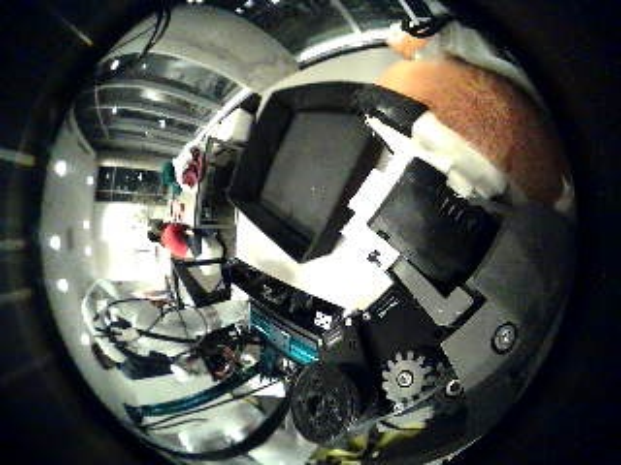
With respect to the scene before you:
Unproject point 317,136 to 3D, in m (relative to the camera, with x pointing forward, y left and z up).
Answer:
(0.415, -0.030, 0.295)

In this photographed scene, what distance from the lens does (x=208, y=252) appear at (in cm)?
181.0

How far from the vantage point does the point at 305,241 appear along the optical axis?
0.403 meters

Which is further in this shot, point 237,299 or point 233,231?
point 233,231

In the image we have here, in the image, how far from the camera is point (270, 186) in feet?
1.721

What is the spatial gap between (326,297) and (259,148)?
1.747ft

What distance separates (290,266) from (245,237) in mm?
283

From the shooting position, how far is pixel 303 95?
33.8cm

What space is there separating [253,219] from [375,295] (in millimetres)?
374

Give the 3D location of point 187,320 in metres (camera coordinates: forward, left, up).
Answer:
(0.341, 0.403, -0.307)

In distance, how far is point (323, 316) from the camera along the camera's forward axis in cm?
40.6

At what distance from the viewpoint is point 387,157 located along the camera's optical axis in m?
0.312

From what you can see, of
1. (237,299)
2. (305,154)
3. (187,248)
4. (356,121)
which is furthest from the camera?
(187,248)

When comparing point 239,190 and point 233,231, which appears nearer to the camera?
point 239,190

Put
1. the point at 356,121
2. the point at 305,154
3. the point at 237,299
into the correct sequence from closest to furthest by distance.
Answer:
the point at 356,121 → the point at 305,154 → the point at 237,299

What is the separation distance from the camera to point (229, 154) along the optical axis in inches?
82.57

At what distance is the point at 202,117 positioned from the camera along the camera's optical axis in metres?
2.365

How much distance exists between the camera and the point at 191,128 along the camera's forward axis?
9.654 feet

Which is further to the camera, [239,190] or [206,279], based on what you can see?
[206,279]

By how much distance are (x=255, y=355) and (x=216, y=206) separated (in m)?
2.313

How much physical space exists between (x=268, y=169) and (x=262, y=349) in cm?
82.3

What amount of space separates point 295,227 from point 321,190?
0.137 meters

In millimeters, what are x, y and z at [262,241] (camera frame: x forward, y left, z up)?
(562, 178, -48)
